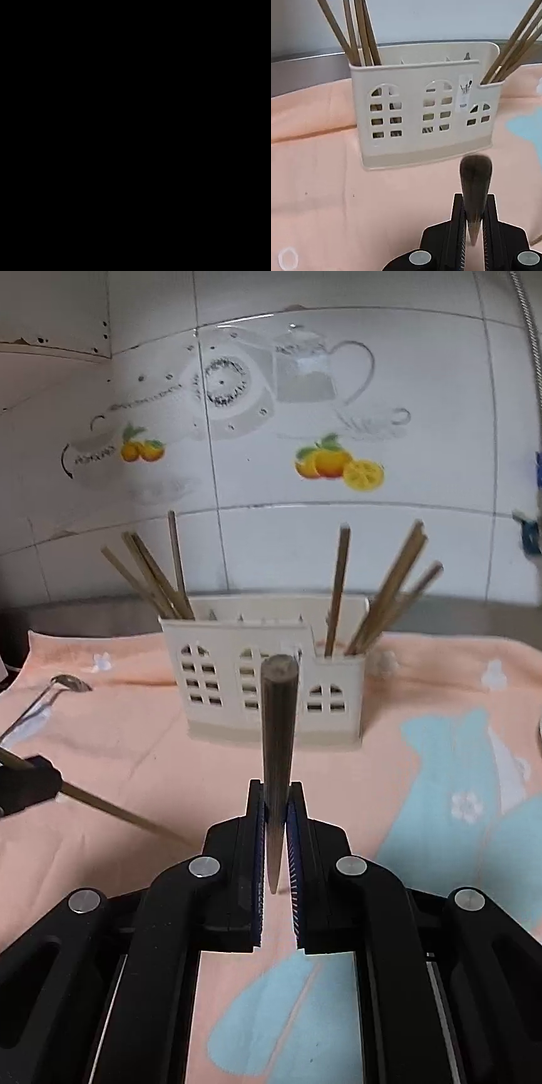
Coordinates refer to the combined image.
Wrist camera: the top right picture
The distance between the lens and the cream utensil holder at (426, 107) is 12.9 in.
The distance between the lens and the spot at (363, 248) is 10.6 in.
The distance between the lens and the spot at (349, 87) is 16.4 in.
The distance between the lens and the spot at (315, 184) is 13.5 in.
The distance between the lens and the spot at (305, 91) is 16.3 in.
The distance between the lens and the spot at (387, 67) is 11.3 in.
